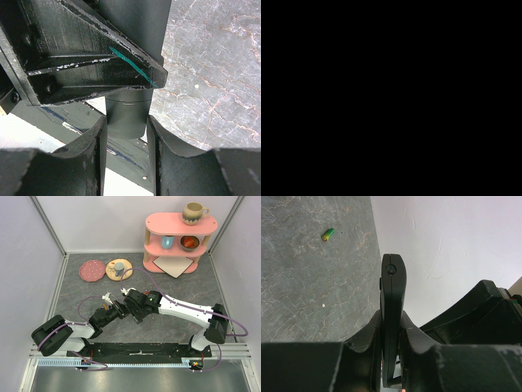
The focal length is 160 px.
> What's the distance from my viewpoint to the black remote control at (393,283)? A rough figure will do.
89 mm
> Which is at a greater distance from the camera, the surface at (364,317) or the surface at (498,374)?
the surface at (364,317)
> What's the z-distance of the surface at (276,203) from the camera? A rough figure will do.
213 mm
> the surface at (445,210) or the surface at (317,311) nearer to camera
the surface at (317,311)
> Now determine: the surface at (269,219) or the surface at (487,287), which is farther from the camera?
the surface at (269,219)
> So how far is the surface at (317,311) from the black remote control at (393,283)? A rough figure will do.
220 mm
